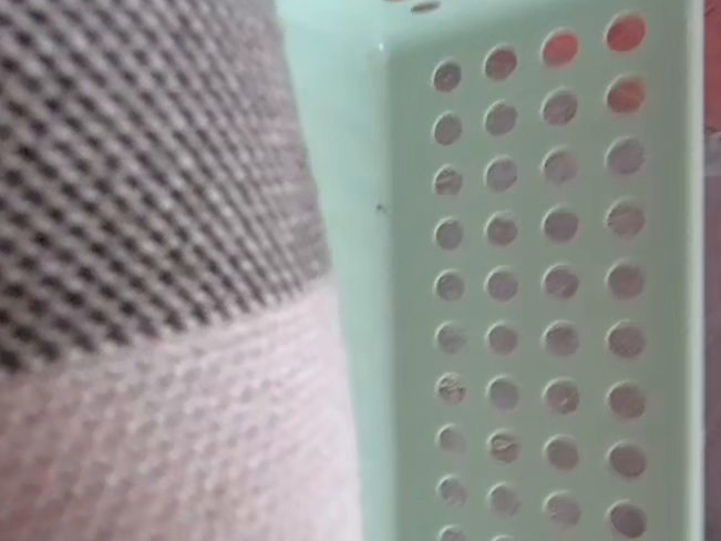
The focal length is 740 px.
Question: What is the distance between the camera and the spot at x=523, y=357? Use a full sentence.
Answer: From the lens, the spot at x=523, y=357 is about 8.2 inches away.

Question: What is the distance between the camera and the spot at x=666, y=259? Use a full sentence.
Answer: The depth of the spot at x=666, y=259 is 7.8 inches.

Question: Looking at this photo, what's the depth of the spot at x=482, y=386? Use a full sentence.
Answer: Measured from the camera, the spot at x=482, y=386 is 8.4 inches away.

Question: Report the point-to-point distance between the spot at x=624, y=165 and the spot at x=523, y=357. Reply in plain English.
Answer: Straight-line distance, the spot at x=624, y=165 to the spot at x=523, y=357: 1.9 inches.

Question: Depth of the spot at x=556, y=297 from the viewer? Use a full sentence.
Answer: The estimated depth of the spot at x=556, y=297 from the camera is 8.1 inches.

